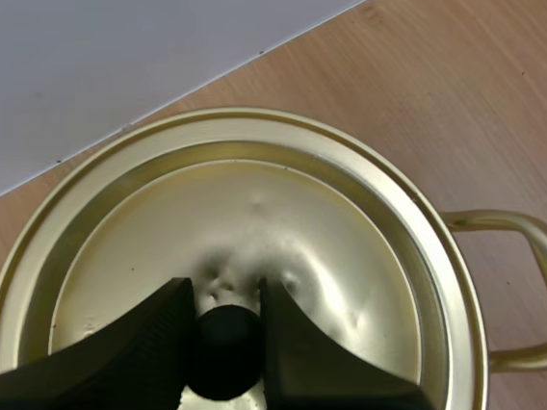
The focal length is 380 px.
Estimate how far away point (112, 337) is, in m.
0.08
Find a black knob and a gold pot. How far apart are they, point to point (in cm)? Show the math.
Black knob: pixel (225, 354), depth ≈ 11.0 cm
Gold pot: pixel (455, 301), depth ≈ 12.7 cm
Difference in the image plane ≈ 7.7 cm
Depth difference = 12.7 - 11.0 = 1.7 cm
Straight-line distance = sqrt(difference in the image plane^2 + depth difference^2) = sqrt(7.7^2 + 1.7^2) = 7.9 cm
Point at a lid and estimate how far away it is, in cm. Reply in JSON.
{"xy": [337, 248], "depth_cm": 13.5}
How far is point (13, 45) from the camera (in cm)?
14.0
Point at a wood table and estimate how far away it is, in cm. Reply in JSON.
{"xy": [491, 85], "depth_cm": 22.0}
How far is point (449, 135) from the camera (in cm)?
21.5
